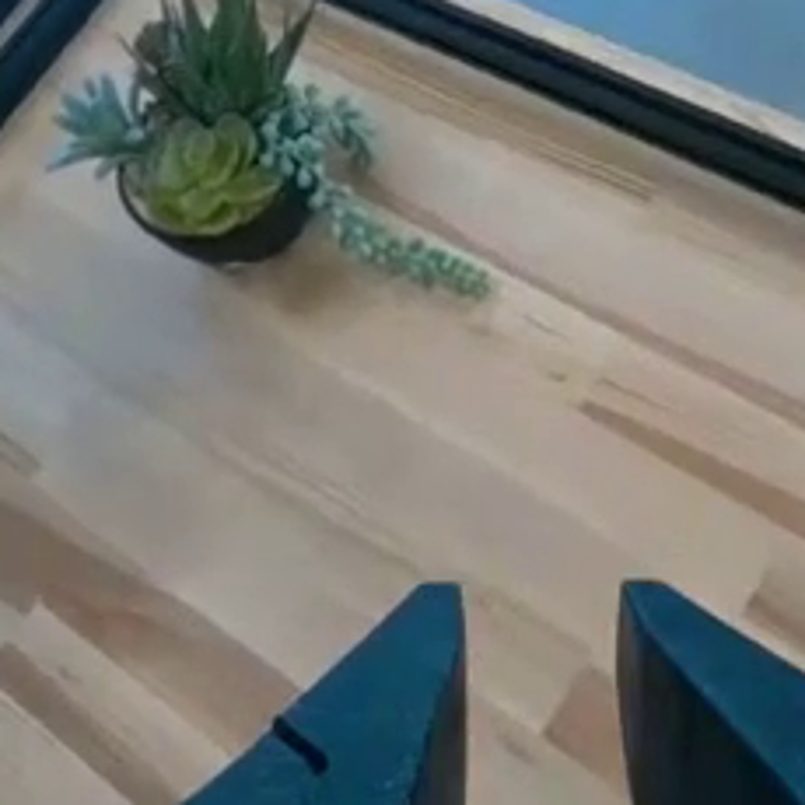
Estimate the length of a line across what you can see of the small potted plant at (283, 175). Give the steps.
Actual size: about 17.5 cm
Edges: (127, 42), (401, 276)
Apparent size = sqrt((401 - 127)^2 + (276 - 42)^2) = 360 px
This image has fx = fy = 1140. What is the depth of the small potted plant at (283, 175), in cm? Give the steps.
Depth = focal length * actual size / apparent size = 1140 * 17.5 / 360 = 55.4 cm
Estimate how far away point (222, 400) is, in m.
0.59
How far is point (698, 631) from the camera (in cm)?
9.3
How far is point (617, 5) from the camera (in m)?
1.64
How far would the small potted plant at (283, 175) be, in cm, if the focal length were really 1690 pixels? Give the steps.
Depth = focal length * actual size / apparent size = 1690 * 17.5 / 360 = 82.2 cm
